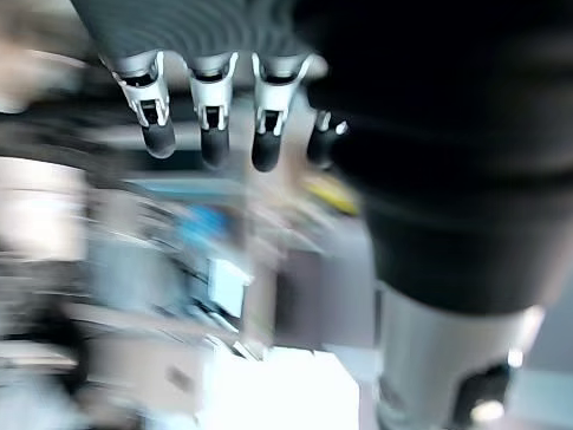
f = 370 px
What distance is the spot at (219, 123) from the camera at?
20.0cm
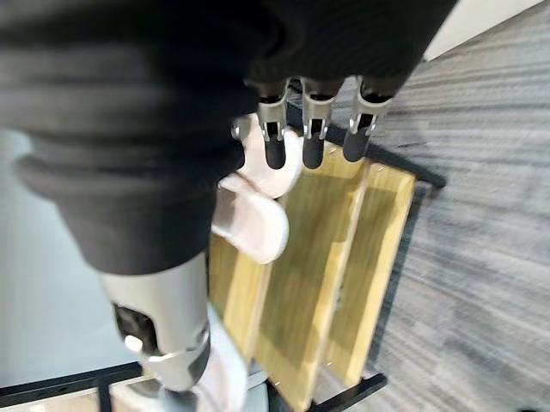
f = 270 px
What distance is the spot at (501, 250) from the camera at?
53.2cm
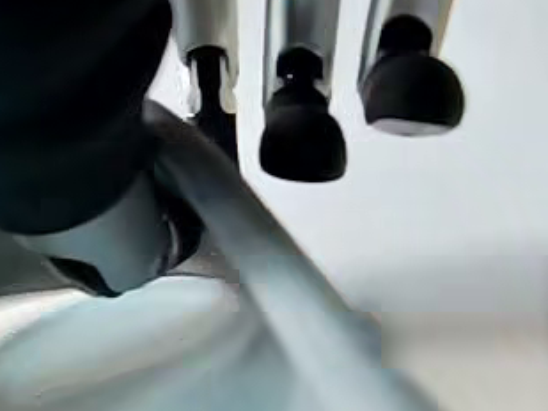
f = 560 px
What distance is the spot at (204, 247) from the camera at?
10.8cm
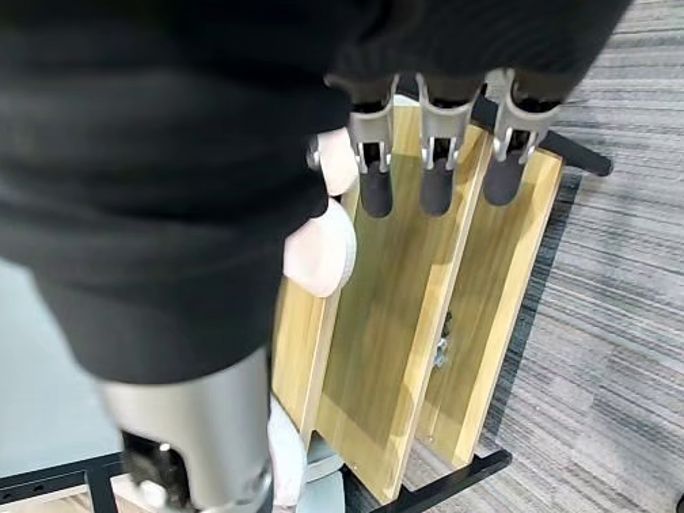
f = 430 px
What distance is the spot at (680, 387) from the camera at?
54.9cm
